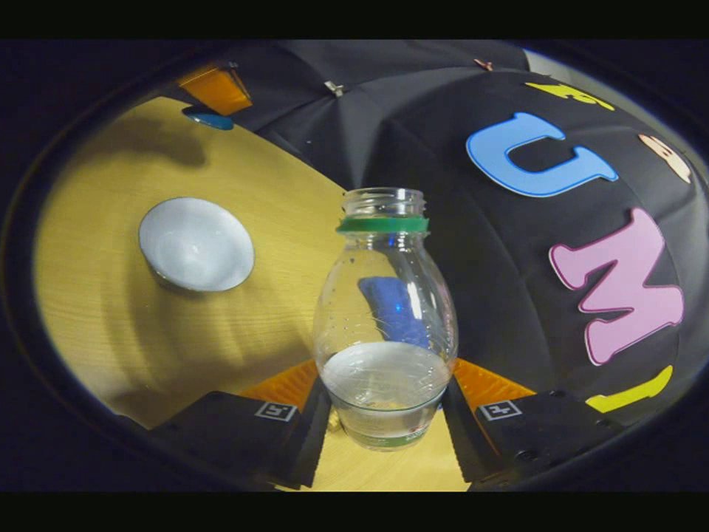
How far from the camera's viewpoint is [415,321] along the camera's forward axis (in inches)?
3.29

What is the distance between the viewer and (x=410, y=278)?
0.282ft

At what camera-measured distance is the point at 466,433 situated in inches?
2.44

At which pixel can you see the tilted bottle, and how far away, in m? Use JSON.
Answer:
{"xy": [384, 325], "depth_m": 0.084}

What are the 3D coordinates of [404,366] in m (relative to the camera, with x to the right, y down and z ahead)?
(0.019, 0.043, 0.084)

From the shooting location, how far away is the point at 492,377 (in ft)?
0.301

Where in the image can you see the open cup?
(196, 244)

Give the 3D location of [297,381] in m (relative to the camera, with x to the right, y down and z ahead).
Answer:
(-0.029, 0.061, 0.102)

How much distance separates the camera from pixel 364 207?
87 millimetres

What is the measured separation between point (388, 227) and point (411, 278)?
0.88 inches

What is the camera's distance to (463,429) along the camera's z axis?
2.58 inches

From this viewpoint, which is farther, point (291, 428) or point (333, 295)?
point (333, 295)

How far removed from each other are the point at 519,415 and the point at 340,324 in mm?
79

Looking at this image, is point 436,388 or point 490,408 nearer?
point 490,408

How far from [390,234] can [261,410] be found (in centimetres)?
8.7

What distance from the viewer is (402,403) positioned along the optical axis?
0.273 feet

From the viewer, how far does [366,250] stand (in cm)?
8.9

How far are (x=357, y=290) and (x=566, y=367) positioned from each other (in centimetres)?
57.9
